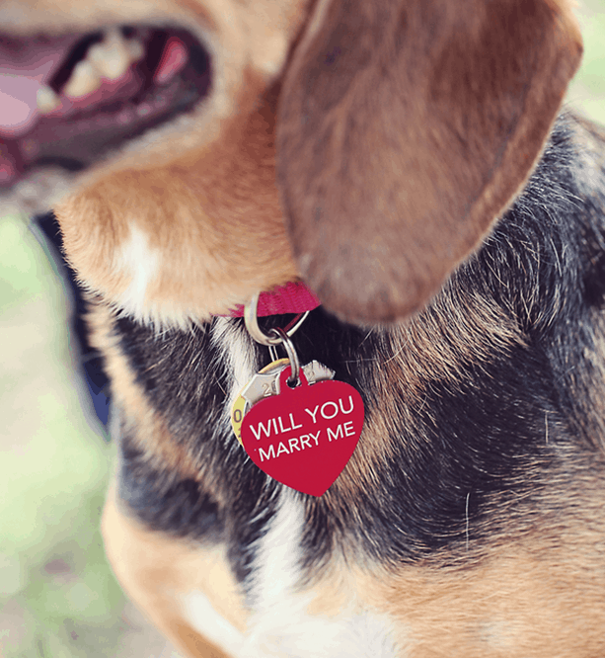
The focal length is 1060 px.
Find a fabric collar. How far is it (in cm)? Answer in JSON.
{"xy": [283, 301], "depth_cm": 29.5}
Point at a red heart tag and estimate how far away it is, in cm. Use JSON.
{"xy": [304, 433], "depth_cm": 29.5}
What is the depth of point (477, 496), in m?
0.312
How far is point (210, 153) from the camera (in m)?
0.271
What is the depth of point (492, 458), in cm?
31.2
